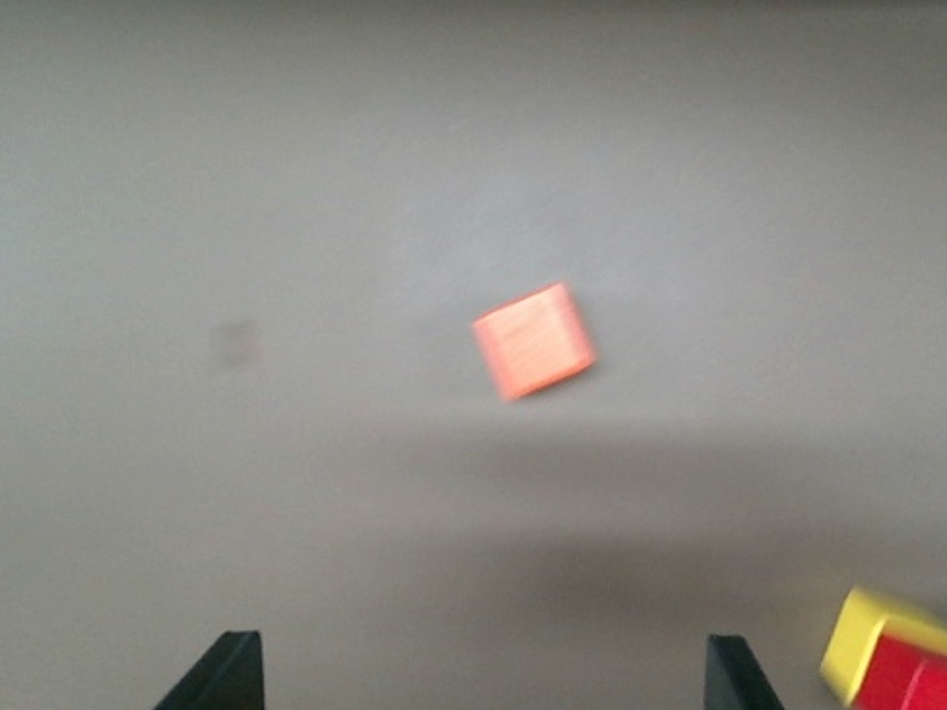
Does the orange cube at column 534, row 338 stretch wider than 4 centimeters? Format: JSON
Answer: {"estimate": true}
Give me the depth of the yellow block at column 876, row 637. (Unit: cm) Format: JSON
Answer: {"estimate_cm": 41.9}
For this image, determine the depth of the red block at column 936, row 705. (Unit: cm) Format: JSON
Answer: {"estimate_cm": 36.9}
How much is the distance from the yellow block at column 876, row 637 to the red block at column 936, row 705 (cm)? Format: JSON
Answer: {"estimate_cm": 5.3}
